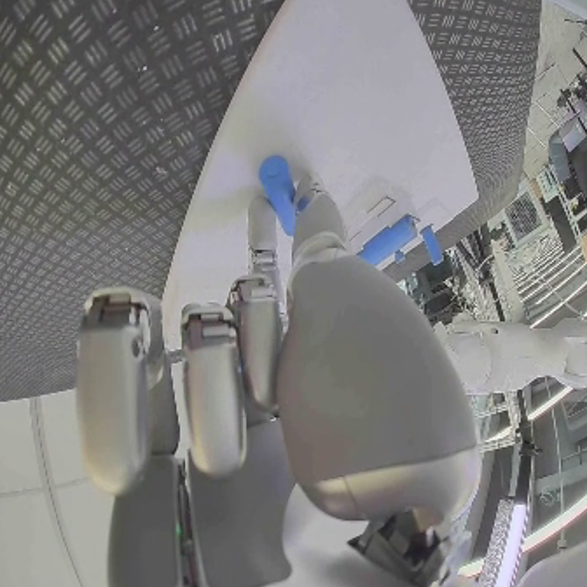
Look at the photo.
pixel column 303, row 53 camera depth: 67 mm
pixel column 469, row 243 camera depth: 704 mm
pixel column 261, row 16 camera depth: 54 mm
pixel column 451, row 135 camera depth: 133 mm
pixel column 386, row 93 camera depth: 91 mm
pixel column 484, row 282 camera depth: 654 mm
